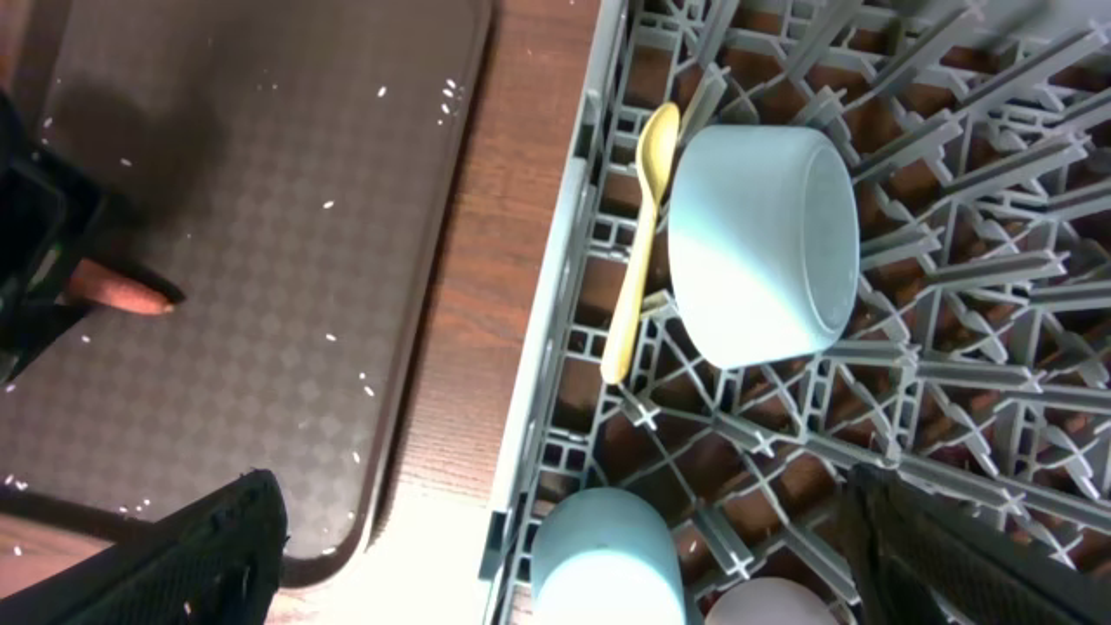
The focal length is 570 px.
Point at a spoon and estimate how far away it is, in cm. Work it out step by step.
Location: (657, 141)
Opposite edges: (609, 383), (664, 105)
Size in pixels = sqrt((664 - 609)^2 + (383 - 105)^2) = 283 px
Actual size ≈ 15.7 cm
Distance from the camera = focal length * actual size / size in pixels = 570 * 15.7 / 283 = 31.6 cm
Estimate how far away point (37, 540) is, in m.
0.356
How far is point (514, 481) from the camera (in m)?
0.248
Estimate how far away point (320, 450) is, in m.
0.348
